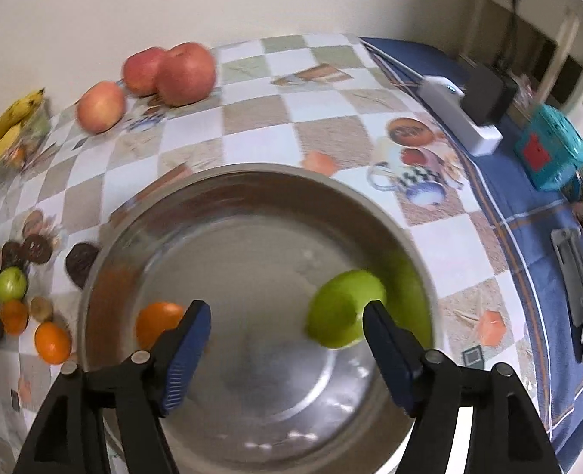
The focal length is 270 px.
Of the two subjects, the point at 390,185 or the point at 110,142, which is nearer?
the point at 390,185

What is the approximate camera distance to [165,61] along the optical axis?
0.751 ft

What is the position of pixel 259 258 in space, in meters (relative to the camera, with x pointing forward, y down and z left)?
(0.186, 0.015, 0.023)

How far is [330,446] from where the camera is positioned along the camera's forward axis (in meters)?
0.126

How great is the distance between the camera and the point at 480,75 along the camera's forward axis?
179 mm

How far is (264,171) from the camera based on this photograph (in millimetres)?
181

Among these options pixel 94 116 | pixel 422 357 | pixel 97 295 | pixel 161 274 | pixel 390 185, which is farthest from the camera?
pixel 94 116

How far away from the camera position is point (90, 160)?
0.774 ft

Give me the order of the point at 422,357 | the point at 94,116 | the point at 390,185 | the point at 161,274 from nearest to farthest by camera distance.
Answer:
the point at 422,357
the point at 161,274
the point at 390,185
the point at 94,116

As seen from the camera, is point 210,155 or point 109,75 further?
point 109,75

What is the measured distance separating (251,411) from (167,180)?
197 millimetres

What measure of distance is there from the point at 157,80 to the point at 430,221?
324mm

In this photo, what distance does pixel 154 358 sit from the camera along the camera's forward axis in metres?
0.071

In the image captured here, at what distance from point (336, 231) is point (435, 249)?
0.083m

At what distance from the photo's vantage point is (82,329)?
13.0cm

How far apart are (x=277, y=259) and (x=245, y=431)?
122 millimetres

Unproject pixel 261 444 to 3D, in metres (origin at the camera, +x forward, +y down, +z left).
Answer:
(0.130, 0.132, 0.018)

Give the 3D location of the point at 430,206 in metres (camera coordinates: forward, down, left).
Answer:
(0.202, -0.026, -0.118)

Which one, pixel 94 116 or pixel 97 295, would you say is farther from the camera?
pixel 94 116

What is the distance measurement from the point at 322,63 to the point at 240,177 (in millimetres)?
247

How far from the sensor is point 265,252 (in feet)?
0.614

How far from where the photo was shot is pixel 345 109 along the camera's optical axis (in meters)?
0.242

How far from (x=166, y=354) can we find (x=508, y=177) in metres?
0.329
